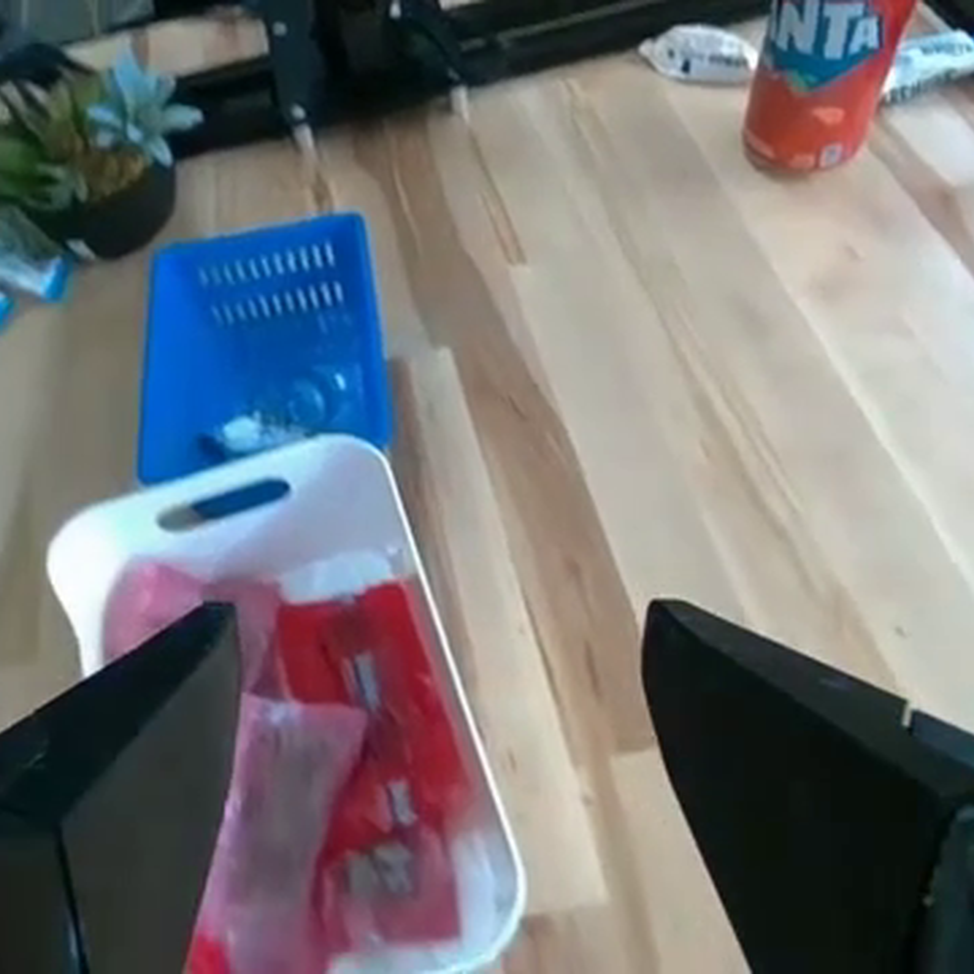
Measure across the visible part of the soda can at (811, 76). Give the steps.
Actual size ≈ 6.1 cm
Edge pixels: (762, 64), (877, 94)
Size in the image = √((877 − 762)² + (94 − 64)²) = 119 px
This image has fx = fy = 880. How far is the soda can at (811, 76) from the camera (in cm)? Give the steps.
Depth = focal length × actual size ÷ size in the image = 880 × 6.1 ÷ 119 = 45.1 cm
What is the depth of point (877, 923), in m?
0.065
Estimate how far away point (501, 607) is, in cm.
38.8
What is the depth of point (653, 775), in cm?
34.0
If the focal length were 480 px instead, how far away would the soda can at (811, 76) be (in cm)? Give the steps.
Depth = focal length × actual size ÷ size in the image = 480 × 6.1 ÷ 119 = 24.6 cm
